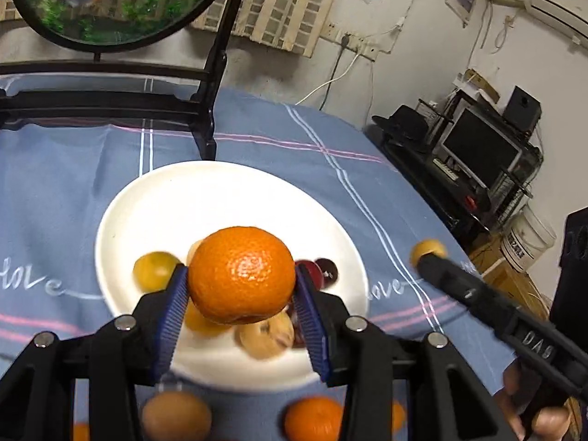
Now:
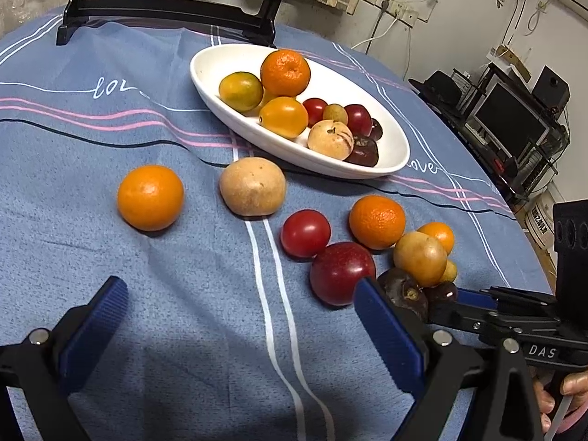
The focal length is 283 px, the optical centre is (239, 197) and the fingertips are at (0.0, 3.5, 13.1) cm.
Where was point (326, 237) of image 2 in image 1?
out of view
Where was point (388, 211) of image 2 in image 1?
[324, 425]
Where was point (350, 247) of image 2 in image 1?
out of view
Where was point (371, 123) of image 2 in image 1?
[324, 271]
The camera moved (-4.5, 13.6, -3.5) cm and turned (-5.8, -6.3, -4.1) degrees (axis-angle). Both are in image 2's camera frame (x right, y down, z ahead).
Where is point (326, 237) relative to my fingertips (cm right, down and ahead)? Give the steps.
Match in image 1: out of view, so can't triangulate
Depth by eye: about 16.7 cm
Right of the camera: about 5.4 cm
Down from the camera: about 2.5 cm
From the fingertips = (right, down, depth) - fingertips = (5.4, 2.5, 16.7) - (0.0, 3.5, 13.1) = (5.4, -1.0, 3.6) cm
If I closed now, would that point be between the fingertips? no
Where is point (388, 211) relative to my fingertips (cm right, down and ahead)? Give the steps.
Match in image 1: (324, 425)
Lens distortion: too large to triangulate
Depth by eye: about 18.5 cm
Right of the camera: about 10.8 cm
Down from the camera: about 1.0 cm
From the fingertips = (right, down, depth) - fingertips = (10.8, 1.0, 18.5) - (0.0, 3.5, 13.1) = (10.8, -2.5, 5.4) cm
If I closed now, would that point be between the fingertips? no
